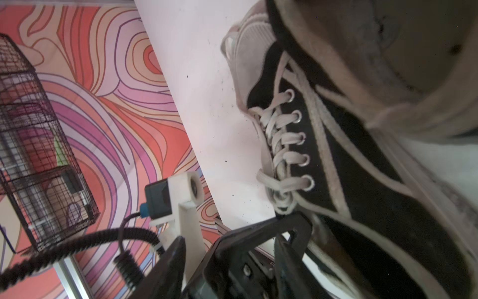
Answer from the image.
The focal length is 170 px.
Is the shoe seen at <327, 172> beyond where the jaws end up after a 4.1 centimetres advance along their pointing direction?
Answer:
No.
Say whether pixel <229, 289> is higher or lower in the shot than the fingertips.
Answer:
Lower.
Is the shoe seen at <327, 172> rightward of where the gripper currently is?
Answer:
Yes.
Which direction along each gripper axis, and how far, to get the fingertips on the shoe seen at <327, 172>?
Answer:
Right by 5.5 centimetres / up by 3.3 centimetres / forward by 1.9 centimetres.
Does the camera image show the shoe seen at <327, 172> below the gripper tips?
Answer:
No.
